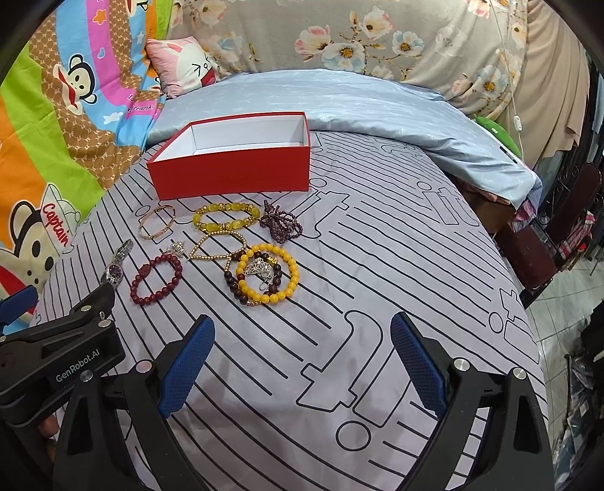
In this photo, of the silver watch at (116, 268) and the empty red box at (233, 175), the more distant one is the empty red box.
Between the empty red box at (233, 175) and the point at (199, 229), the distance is 8.2 centimeters.
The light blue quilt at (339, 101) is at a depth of 56.8 centimeters.
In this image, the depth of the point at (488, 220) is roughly 55.8 centimeters.
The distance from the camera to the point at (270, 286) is 21.1 centimeters.
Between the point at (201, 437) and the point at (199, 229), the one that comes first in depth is the point at (201, 437).
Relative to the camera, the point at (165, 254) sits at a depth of 23.1 centimeters.
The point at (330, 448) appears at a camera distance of 12.3 centimeters.
